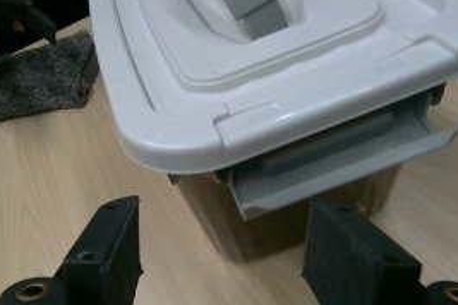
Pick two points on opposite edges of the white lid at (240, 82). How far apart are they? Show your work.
Actual size ~ 14.5 cm
Edge pixels: (105, 82), (445, 82)
Size in the image = 445 - 105 = 340 px
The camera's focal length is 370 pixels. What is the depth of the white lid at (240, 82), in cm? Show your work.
Depth = focal length * actual size / size in the image = 370 * 14.5 / 340 = 15.8 cm
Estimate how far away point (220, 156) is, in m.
0.142
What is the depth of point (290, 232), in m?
0.229
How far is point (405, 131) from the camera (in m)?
0.159
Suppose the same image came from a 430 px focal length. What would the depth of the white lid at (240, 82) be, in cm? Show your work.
Depth = focal length * actual size / size in the image = 430 * 14.5 / 340 = 18.3 cm
